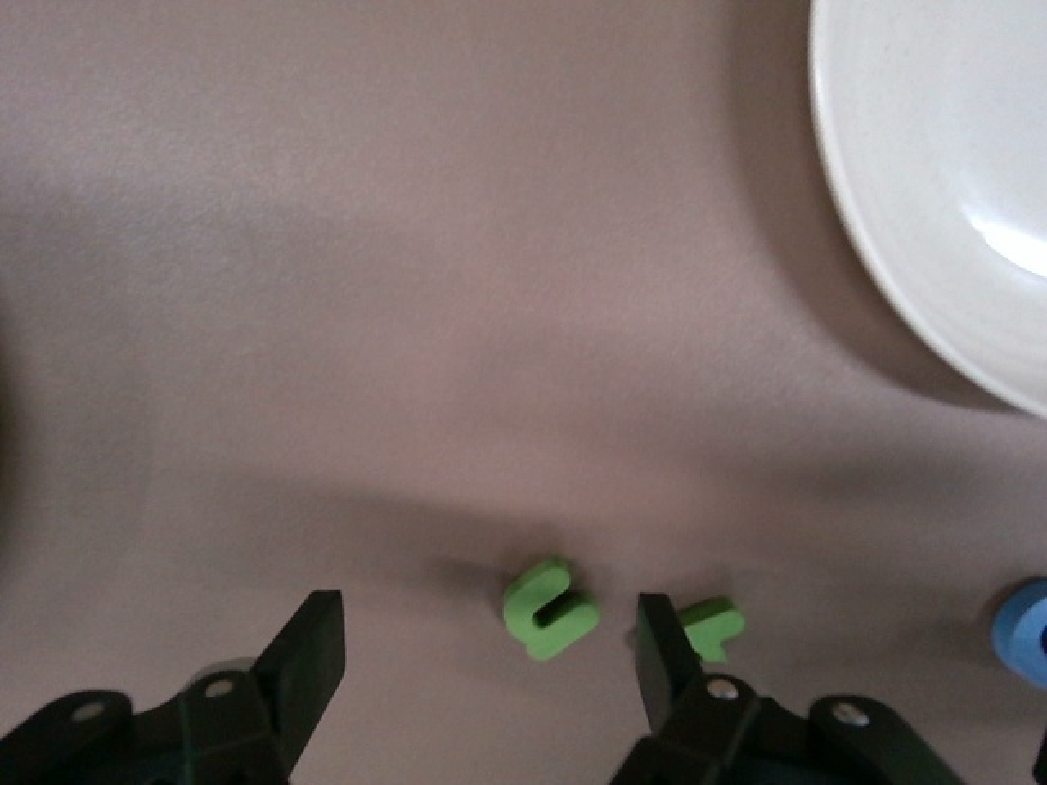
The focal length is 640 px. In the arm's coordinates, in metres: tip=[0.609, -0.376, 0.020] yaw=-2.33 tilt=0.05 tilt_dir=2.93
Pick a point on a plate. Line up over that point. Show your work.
Plate: pixel (928, 90)
Going straight down, the gripper lands at: (492, 594)
Offset right in the picture ≈ 0.119 m
Offset up in the picture ≈ 0.139 m
Picture right, in the arm's axes = (cos(yaw), sin(yaw)) = (cos(-2.33), sin(-2.33)) = (-0.688, -0.725)
Picture up, in the arm's axes = (-sin(yaw), cos(yaw)) = (0.725, -0.688)
Move = offset right · picture right + offset up · picture up = 0.119 · (-0.688, -0.725) + 0.139 · (0.725, -0.688) = (0.019, -0.182) m
Target = tip + move = (0.609, -0.376) + (0.019, -0.182) = (0.628, -0.558) m
Length of the move = √(0.019² + (-0.182)²) = 0.183 m
Lined up before the move (within 0.02 m)? 0.183 ≥ 0.02, so no
